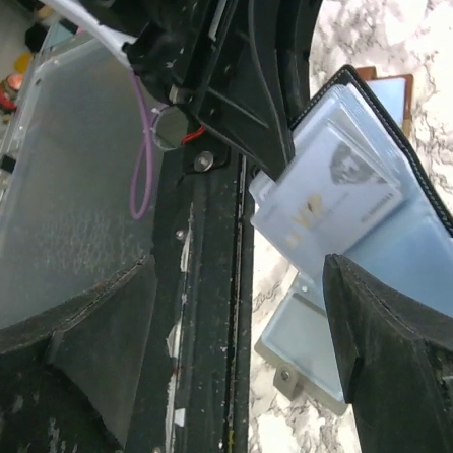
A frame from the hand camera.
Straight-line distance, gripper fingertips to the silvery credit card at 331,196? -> My estimate: 8.9 centimeters.
